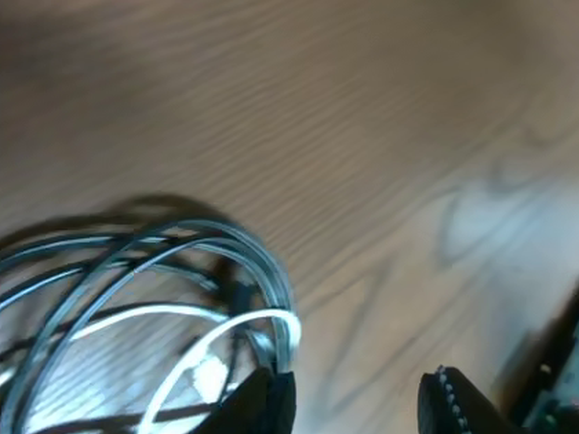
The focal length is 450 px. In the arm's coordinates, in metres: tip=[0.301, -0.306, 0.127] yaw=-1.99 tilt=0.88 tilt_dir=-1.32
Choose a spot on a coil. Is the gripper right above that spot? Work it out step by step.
Coil: at (93, 325)
Spot straight below the gripper: (141, 319)
Gap right in the picture ≈ -0.018 m
Gap up in the picture ≈ -0.001 m
Picture right, in the arm's axes = (cos(yaw), sin(yaw)) = (cos(-1.99), sin(-1.99)) = (-0.407, -0.913)
Picture up, in the arm's axes = (-sin(yaw), cos(yaw)) = (0.913, -0.407)
Move = gap right × picture right + gap up × picture up = -0.018 × (-0.407, -0.913) + (-0.001) × (0.913, -0.407) = (0.006, 0.017) m
Target = tip + move = (0.301, -0.306) + (0.006, 0.017) = (0.307, -0.289) m
Distance to move = √(0.006² + 0.017²) = 0.018 m
Lined up (within 0.02 m)? 0.018 < 0.02, so yes
